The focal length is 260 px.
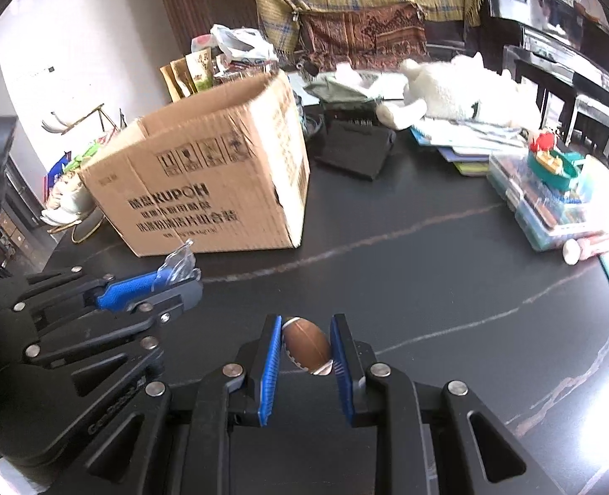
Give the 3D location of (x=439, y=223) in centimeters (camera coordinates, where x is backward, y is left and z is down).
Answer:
(-25.0, -14.6, -2.6)

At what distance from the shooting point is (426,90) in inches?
12.52

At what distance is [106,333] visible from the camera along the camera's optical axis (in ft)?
0.253

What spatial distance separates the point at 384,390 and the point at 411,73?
0.450 meters

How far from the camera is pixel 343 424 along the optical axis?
15.1 cm

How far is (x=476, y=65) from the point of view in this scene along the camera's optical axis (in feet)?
0.888

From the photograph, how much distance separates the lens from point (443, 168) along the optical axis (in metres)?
0.311

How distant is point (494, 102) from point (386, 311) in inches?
15.02

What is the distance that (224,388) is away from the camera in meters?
0.067

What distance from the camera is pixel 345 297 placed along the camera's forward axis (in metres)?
0.219

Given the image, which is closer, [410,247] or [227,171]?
[227,171]

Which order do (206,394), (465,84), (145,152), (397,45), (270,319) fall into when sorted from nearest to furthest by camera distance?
1. (206,394)
2. (270,319)
3. (145,152)
4. (465,84)
5. (397,45)

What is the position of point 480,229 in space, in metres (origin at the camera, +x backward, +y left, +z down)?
(-0.233, -0.192, -0.021)

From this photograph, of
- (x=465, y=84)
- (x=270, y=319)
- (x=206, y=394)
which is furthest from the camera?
(x=465, y=84)

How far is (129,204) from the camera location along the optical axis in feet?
0.746

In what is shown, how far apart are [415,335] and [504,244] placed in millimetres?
148

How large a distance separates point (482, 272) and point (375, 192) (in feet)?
0.520

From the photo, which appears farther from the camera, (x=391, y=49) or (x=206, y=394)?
(x=391, y=49)

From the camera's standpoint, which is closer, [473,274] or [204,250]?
[473,274]

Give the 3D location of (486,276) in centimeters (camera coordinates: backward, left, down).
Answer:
(-19.8, -17.2, 2.6)

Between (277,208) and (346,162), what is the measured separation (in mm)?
163

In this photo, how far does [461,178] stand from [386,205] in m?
0.126

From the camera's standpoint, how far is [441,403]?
61 mm
